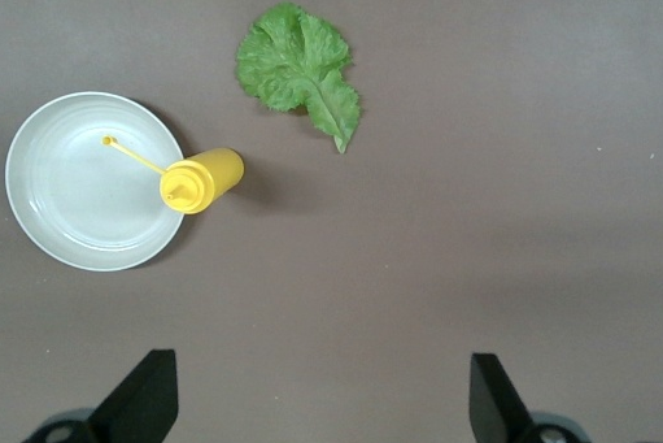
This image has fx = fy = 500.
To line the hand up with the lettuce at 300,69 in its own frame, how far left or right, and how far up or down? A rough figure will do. You'd move 5 centimetres left and 14 centimetres up.
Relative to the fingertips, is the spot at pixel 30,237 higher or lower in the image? The spot at pixel 30,237 is higher in the image.
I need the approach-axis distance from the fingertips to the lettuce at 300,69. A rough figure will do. Roughly 40 centimetres.
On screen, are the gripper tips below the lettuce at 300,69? Yes.
